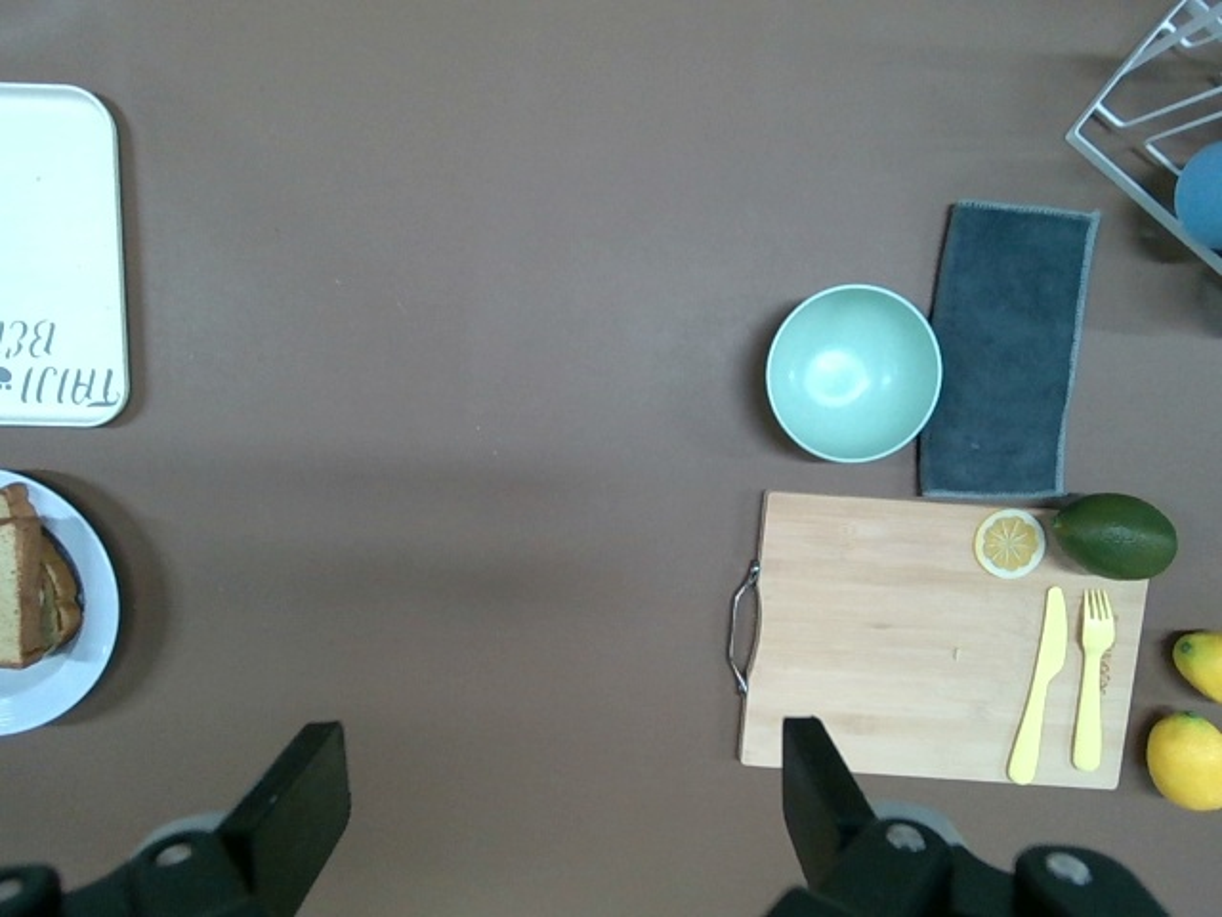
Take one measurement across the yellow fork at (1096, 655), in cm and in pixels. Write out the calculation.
Actual size ~ 15.7 cm
Opposite edges: (1088, 771), (1101, 591)
Apparent size = sqrt((1101 - 1088)**2 + (771 - 591)**2) = 180 px
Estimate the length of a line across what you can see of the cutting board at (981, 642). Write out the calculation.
Actual size ~ 32.5 cm
Opposite edges: (757, 627), (1136, 653)
Apparent size = sqrt((1136 - 757)**2 + (653 - 627)**2) = 380 px
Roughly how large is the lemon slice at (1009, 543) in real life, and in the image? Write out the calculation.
Actual size ~ 5.9 cm
Opposite edges: (974, 543), (1045, 543)
Apparent size = 1045 - 974 = 71 px
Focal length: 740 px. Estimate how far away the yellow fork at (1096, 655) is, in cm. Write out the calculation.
Depth = focal length * actual size / apparent size = 740 * 15.7 / 180 = 64.5 cm
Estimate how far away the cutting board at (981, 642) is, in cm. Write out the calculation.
Depth = focal length * actual size / apparent size = 740 * 32.5 / 380 = 63.3 cm
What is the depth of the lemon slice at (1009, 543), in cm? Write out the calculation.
Depth = focal length * actual size / apparent size = 740 * 5.9 / 71 = 61.5 cm
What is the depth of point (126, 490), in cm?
61.4
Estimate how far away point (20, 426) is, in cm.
60.8
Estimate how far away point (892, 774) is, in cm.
63.1
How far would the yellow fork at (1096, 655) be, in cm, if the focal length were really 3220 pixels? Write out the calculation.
Depth = focal length * actual size / apparent size = 3220 * 15.7 / 180 = 280.9 cm
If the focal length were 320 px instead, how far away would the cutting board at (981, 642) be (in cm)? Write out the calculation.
Depth = focal length * actual size / apparent size = 320 * 32.5 / 380 = 27.4 cm
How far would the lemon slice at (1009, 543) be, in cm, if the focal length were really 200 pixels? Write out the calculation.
Depth = focal length * actual size / apparent size = 200 * 5.9 / 71 = 16.6 cm
